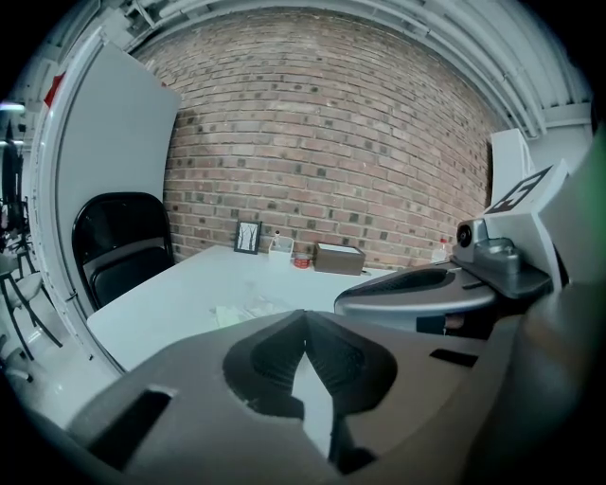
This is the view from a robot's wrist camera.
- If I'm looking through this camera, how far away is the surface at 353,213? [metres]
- 0.634 m
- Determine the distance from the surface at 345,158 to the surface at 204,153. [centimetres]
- 66.0 cm
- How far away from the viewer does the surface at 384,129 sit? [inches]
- 20.9 in
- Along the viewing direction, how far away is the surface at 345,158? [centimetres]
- 57.1 cm
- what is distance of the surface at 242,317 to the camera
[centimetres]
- 19.6 cm
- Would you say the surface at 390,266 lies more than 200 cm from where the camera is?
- No
